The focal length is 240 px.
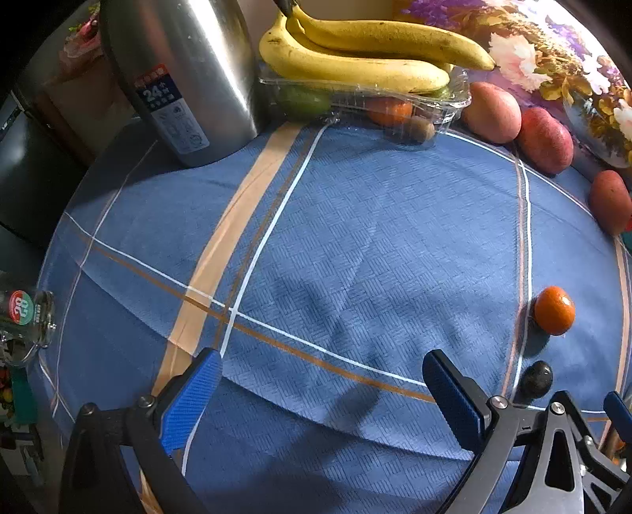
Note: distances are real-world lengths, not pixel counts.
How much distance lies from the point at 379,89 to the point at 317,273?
0.147 m

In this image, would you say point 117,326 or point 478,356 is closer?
point 478,356

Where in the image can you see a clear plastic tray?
(454,106)

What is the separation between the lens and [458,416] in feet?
0.229

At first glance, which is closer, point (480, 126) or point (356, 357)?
point (356, 357)

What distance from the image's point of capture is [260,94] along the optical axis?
0.590 feet

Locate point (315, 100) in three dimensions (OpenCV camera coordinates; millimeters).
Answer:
(-4, -157, 173)

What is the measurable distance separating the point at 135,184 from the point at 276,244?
215 millimetres

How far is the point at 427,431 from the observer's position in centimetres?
11.5

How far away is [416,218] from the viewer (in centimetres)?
15.9

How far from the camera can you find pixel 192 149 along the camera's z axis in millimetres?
181

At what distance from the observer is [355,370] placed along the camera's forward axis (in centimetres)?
13.3

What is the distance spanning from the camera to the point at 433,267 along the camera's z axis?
147 millimetres

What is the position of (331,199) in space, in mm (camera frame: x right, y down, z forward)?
(9, -57, 170)

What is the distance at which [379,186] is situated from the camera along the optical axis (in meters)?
0.170

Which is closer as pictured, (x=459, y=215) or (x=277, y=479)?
(x=277, y=479)

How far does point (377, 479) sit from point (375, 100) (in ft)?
0.905

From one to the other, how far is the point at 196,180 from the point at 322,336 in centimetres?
18.1
